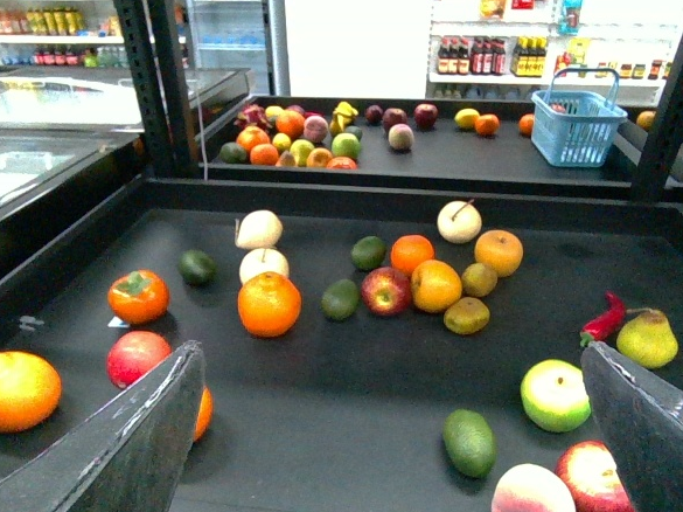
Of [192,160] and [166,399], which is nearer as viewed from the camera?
[166,399]

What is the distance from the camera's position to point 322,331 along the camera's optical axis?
75.3 cm

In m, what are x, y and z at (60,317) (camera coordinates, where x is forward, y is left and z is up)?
(0.800, 0.481, -0.105)

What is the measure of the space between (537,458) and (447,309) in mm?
270

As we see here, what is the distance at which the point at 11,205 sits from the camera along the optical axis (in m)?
0.87

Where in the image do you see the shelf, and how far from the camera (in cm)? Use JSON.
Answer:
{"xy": [329, 437], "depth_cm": 58.1}

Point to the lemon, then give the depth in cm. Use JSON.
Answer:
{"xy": [436, 285], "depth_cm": 75.0}

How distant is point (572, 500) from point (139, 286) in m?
0.65

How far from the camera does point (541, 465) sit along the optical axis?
0.54 m

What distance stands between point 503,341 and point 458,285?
0.11m

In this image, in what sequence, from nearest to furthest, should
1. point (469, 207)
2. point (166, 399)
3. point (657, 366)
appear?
point (166, 399)
point (657, 366)
point (469, 207)

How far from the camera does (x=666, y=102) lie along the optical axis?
92.2 centimetres

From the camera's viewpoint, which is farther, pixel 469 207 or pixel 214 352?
pixel 469 207

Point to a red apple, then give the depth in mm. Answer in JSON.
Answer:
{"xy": [385, 290], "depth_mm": 757}

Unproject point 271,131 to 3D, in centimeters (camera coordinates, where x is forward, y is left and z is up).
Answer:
(161.4, 24.2, 43.1)

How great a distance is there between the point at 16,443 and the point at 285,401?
0.34 m

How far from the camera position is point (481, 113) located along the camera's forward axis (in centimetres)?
170.9

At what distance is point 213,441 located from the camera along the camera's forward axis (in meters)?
0.58

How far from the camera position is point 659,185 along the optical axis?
995mm

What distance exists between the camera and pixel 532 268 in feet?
2.90
